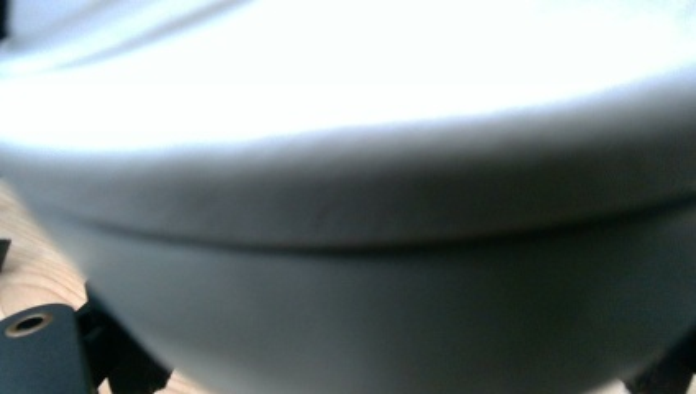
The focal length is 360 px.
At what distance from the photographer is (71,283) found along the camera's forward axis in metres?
0.218

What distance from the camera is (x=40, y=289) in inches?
8.49
